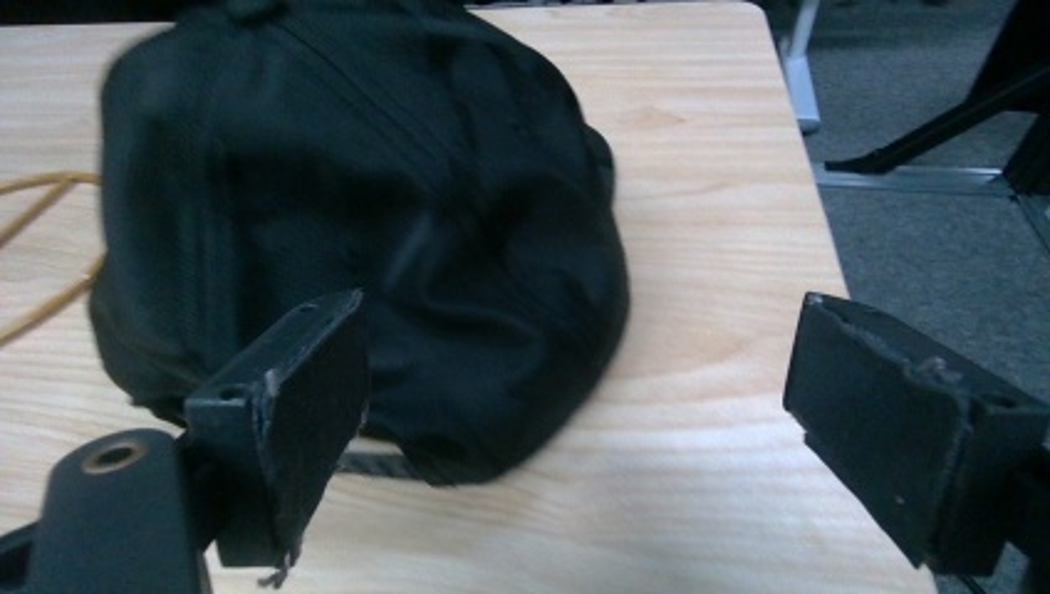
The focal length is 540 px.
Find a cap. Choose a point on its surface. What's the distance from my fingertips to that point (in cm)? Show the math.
Where the fingertips would meet: pixel (566, 328), depth ≈ 11.2 cm
Cap: pixel (360, 211), depth ≈ 14.4 cm
Forward = object depth − fingertip depth = 14.4 − 11.2 = 3.2 cm
Right of the fingertips ≈ -5.3 cm
Down from the fingertips ≈ -2.9 cm
Straight-line distance = √(forward² + right² + down²) = √(3.2² + (-5.3)² + (-2.9)²) = 6.8 cm
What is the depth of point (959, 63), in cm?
148.5
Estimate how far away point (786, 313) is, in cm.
21.3
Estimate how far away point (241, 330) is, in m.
0.145
